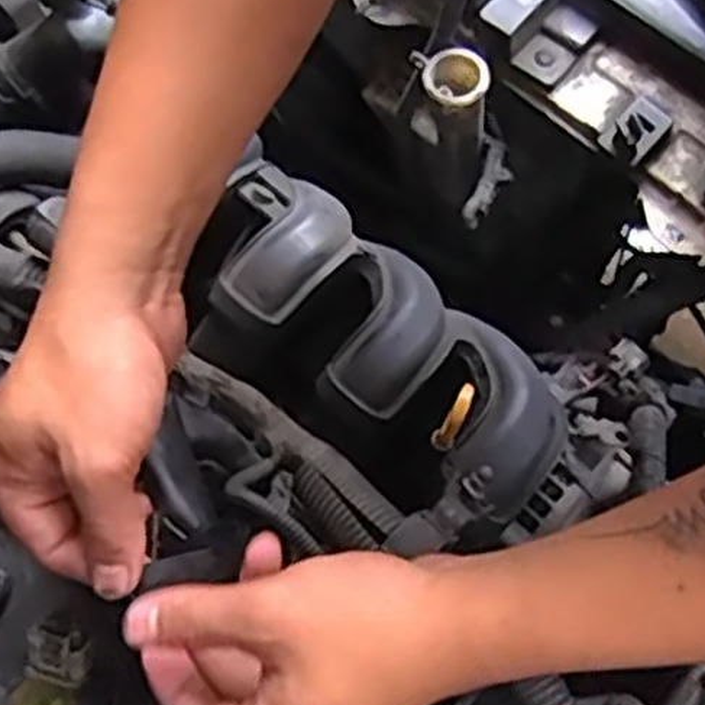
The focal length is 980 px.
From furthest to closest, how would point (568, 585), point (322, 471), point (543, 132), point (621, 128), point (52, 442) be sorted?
point (543, 132) > point (621, 128) > point (322, 471) > point (52, 442) > point (568, 585)

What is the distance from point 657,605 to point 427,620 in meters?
0.08

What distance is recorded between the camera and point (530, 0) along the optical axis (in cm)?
59.3

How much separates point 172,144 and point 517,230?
429 millimetres

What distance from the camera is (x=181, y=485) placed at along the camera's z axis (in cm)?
43.1

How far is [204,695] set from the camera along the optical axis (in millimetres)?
398

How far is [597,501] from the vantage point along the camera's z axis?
0.58 m

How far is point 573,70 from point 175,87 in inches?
12.56

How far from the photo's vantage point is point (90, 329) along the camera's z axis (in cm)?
36.7

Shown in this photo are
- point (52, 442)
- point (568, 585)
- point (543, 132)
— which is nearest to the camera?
point (568, 585)

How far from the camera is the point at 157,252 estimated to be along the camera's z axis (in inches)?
15.17

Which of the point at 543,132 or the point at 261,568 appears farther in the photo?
the point at 543,132

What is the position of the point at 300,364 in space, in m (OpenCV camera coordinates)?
(-0.030, 0.006, 0.580)

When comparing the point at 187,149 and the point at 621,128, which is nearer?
the point at 187,149

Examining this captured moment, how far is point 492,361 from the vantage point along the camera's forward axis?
55.1cm

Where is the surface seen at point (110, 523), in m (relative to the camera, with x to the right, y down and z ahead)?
(-0.090, 0.064, 0.385)

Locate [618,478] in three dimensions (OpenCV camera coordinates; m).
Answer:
(0.158, 0.075, 0.581)

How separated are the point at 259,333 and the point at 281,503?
0.440ft

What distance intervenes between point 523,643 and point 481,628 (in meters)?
0.01

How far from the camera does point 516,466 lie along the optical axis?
0.52m

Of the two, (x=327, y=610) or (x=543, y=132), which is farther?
(x=543, y=132)

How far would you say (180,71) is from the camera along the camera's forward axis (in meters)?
0.37

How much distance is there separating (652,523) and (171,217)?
212mm
